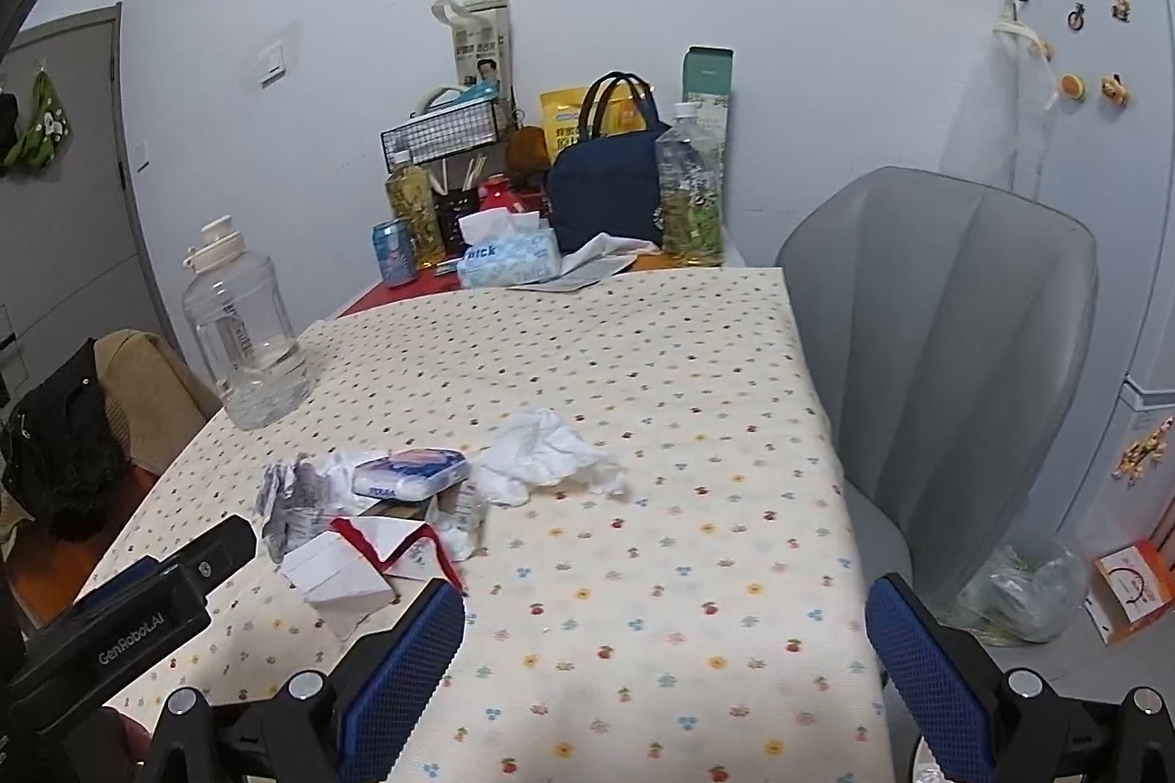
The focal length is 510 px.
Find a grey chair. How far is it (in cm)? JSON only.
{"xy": [945, 362], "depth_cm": 55.8}
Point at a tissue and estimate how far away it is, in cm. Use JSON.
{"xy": [543, 456], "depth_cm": 30.8}
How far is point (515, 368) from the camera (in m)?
0.466
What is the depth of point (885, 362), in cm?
64.5
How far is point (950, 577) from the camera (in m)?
0.495
